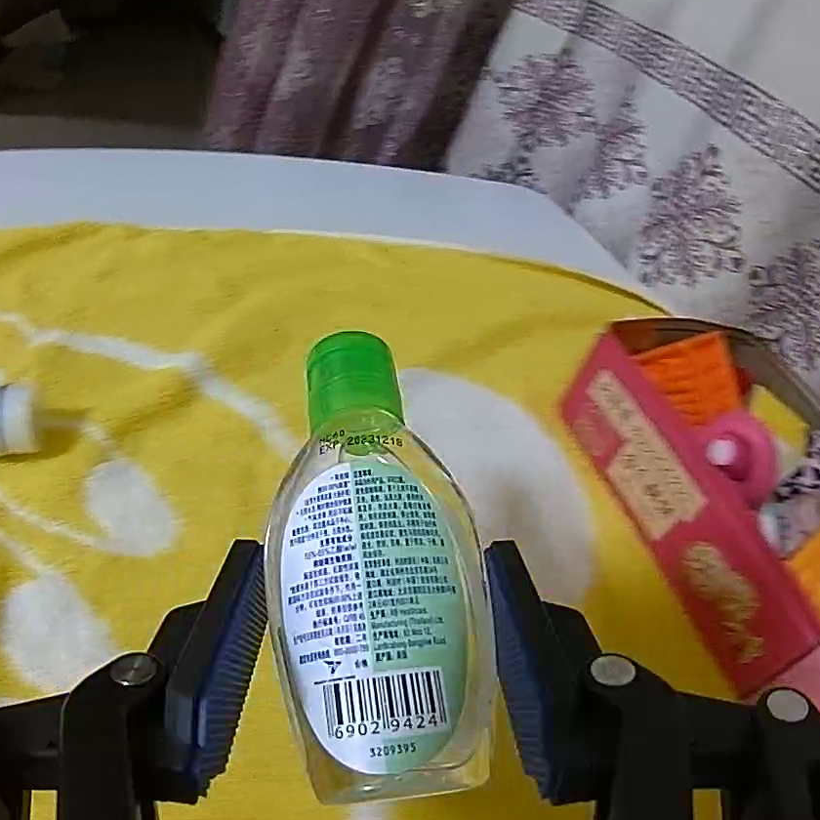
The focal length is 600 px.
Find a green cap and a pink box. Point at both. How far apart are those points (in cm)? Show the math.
Green cap: at (353, 377), depth: about 13.6 cm
Pink box: at (689, 544), depth: about 24.8 cm
Gap in the image plane: about 16.9 cm
Depth gap = 24.8 - 13.6 = 11.2 cm
Distance = sqrt(gap in the image plane^2 + depth gap^2) = sqrt(16.9^2 + 11.2^2) = 20.3 cm
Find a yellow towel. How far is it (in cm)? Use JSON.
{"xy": [133, 300], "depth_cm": 30.7}
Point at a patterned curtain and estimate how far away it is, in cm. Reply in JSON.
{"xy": [806, 124], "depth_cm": 35.2}
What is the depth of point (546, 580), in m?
0.242
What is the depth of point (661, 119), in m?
0.496
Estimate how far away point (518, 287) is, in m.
0.429
